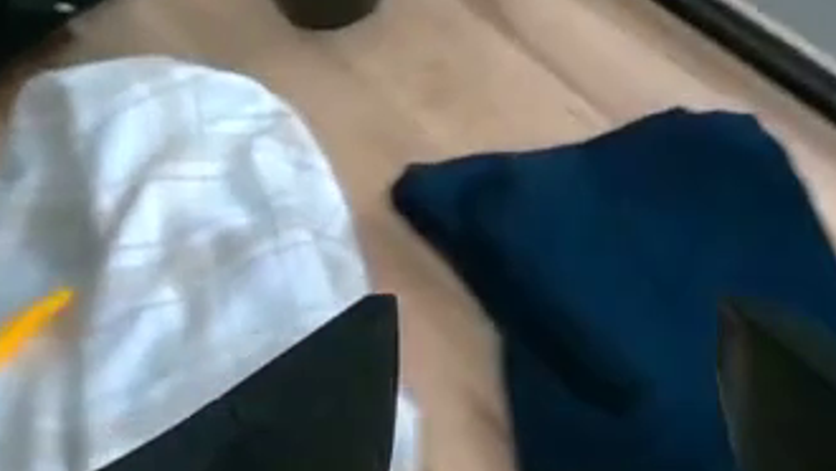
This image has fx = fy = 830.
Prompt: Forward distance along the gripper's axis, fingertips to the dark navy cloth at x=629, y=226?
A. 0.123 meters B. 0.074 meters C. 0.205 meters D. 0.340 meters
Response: D

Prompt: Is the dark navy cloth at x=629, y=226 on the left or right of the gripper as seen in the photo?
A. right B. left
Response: A

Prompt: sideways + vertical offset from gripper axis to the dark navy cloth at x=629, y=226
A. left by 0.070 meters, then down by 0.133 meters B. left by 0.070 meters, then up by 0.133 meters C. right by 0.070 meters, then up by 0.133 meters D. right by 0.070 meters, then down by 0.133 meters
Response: D

